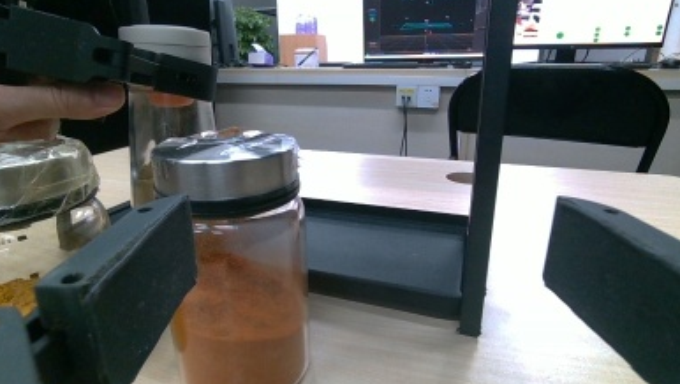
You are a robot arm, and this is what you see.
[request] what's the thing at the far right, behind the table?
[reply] a black chair
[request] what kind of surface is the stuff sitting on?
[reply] a light wood-look table
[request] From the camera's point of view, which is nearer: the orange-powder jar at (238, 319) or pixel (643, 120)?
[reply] the orange-powder jar at (238, 319)
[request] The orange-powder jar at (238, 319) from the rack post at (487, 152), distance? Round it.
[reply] ~15 centimetres
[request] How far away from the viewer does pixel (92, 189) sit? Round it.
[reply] ~17 centimetres
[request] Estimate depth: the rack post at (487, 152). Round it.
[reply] ~20 centimetres
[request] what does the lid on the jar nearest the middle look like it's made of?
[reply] It looks like shiny silver metal.
